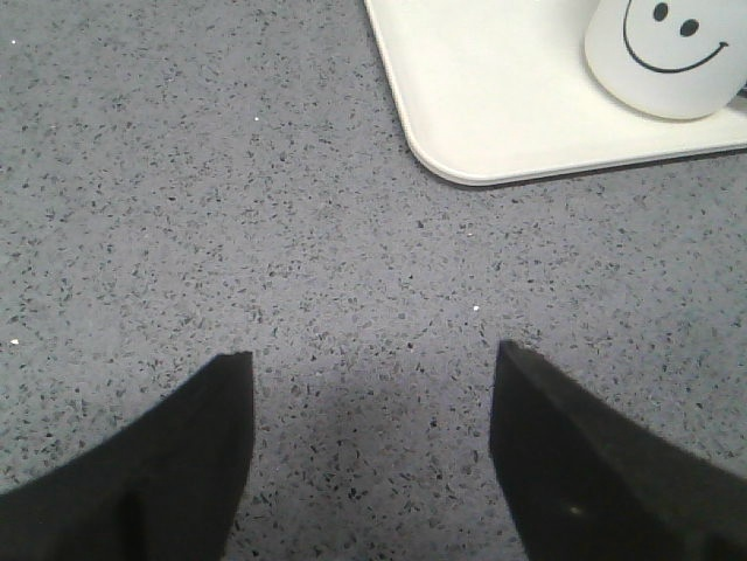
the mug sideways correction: 14.0 centimeters right
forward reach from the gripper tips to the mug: 18.5 centimeters
